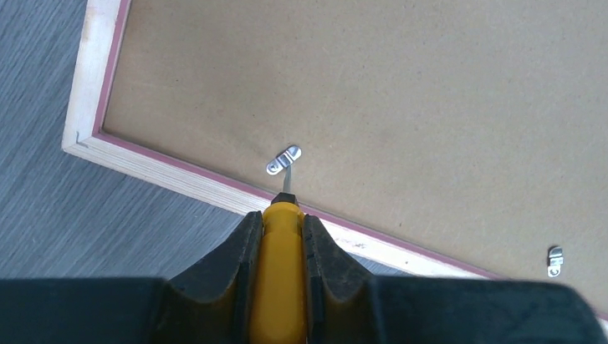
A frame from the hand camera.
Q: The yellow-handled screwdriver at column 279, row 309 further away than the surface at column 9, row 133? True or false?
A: false
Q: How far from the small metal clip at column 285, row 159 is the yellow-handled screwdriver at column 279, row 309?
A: approx. 5.3 in
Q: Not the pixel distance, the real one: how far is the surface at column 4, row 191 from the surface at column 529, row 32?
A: approx. 12.7 in
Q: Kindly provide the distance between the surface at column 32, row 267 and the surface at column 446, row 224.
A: approx. 11.2 in
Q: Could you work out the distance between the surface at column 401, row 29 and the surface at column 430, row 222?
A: approx. 4.7 in
